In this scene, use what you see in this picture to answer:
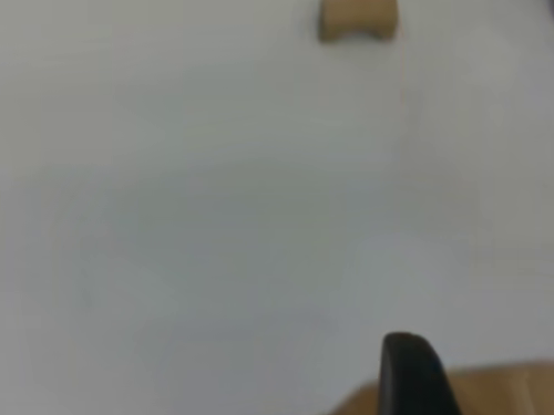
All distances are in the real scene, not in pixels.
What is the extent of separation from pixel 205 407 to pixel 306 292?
0.11 meters

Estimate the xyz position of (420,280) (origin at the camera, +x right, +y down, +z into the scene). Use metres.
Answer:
(0.108, 0.056, 0.516)

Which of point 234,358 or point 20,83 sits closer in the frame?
point 234,358

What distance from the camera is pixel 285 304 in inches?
20.00

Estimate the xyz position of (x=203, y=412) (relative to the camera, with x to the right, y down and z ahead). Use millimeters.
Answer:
(-52, 146, 479)

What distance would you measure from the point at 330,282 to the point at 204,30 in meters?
0.25

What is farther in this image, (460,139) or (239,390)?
(460,139)

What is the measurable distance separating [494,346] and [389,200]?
134 millimetres

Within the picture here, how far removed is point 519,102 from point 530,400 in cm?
99.5

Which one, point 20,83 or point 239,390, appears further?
point 20,83

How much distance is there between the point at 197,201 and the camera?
0.54m

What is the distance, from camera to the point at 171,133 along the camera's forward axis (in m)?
0.56

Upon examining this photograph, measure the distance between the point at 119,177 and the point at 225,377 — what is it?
0.598 ft

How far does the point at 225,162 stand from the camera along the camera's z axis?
55.1 cm

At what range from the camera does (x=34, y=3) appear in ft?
1.98

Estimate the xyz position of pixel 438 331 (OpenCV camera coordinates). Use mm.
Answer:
(118, 92, 502)

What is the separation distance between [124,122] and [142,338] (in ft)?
0.60

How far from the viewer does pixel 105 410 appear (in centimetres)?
47.9

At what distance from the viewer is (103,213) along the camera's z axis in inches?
21.04

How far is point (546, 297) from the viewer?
0.51m

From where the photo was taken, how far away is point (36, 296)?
0.51m
